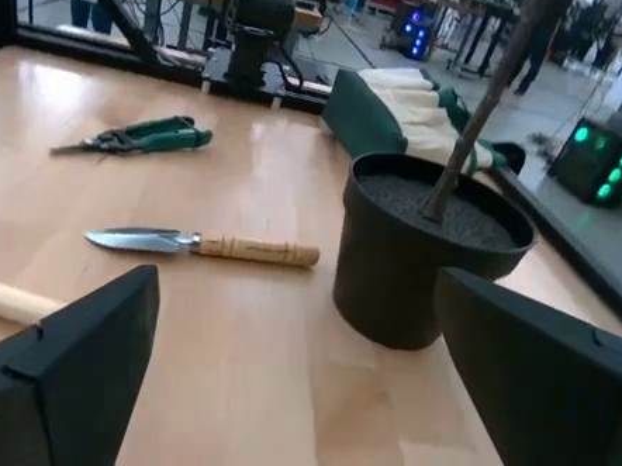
<question>pointing line of jaws within 2 inches of the plant pot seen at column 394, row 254
Write 1 for yes and 0 for no.</question>
<answer>0</answer>
<question>Tell me the along-axis distance from the gripper's tips to the plant pot. Roughly is fine.</question>
<answer>6 inches</answer>
